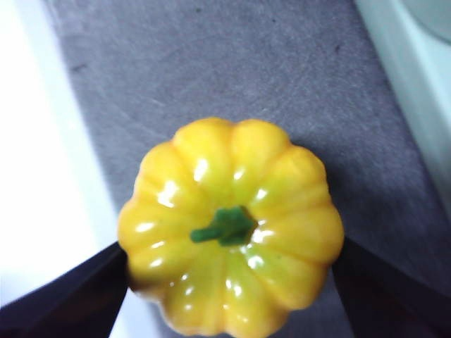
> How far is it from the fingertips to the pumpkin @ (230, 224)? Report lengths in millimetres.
32
